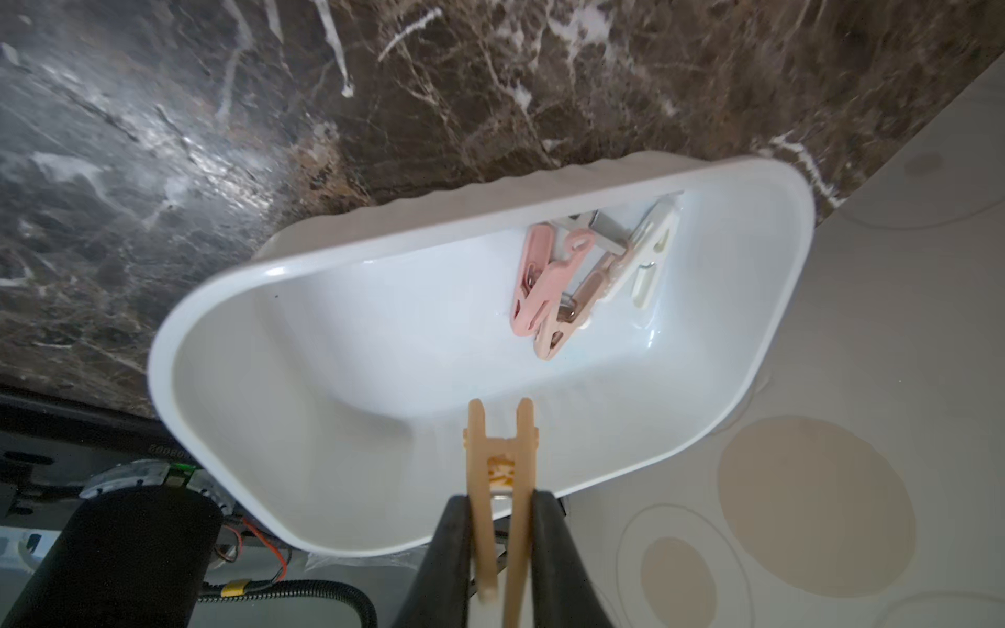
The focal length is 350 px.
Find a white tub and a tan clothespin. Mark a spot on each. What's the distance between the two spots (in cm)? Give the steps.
White tub: at (322, 360), depth ~ 18.5 cm
Tan clothespin: at (500, 459), depth ~ 10.1 cm
Gap across the image ~ 9.5 cm
Depth gap = 18.5 - 10.1 = 8.4 cm
Distance = sqrt(gap across the image**2 + depth gap**2) = sqrt(9.5**2 + 8.4**2) = 12.7 cm
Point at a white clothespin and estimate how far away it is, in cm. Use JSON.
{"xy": [644, 258], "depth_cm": 19.1}
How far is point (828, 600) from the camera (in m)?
0.22
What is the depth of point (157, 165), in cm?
12.8
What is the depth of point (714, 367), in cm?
20.2
